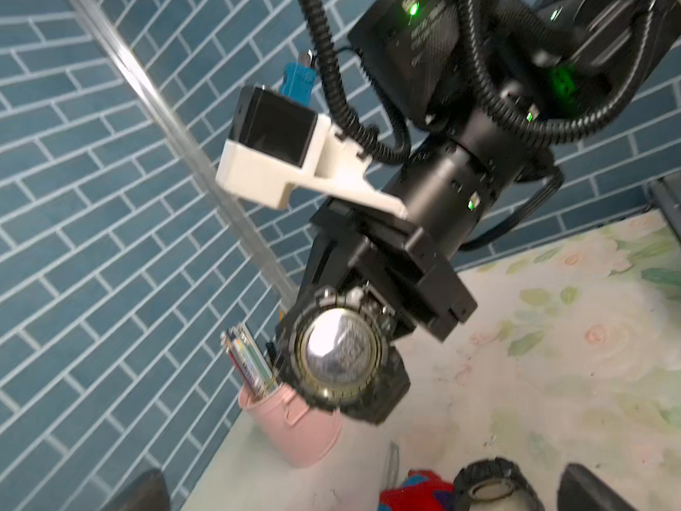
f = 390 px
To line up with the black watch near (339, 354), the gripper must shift left.
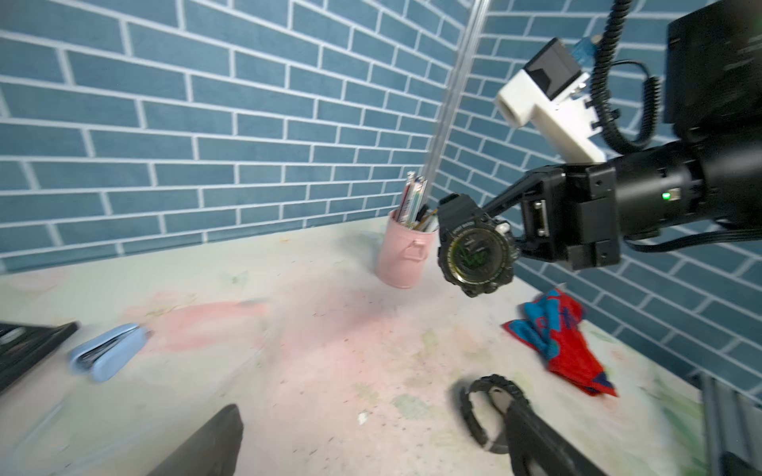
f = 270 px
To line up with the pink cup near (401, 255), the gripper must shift right.
